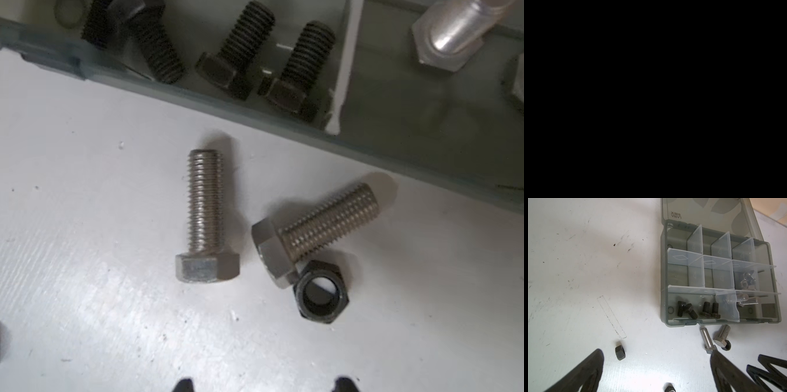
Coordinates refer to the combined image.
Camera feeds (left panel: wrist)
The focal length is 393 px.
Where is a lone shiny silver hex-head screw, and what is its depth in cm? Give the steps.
Location: (207, 212)
Edges: (200, 149), (209, 282)
Size in pixels = √((209 − 200)² + (282 − 149)²) = 133 px
Physical size ≈ 4.9 cm
Distance from the camera = focal length × physical size / size in pixels = 393 × 4.9 / 133 = 14.5 cm
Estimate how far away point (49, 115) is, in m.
0.177
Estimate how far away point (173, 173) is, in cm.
17.1
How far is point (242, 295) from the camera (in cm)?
16.9
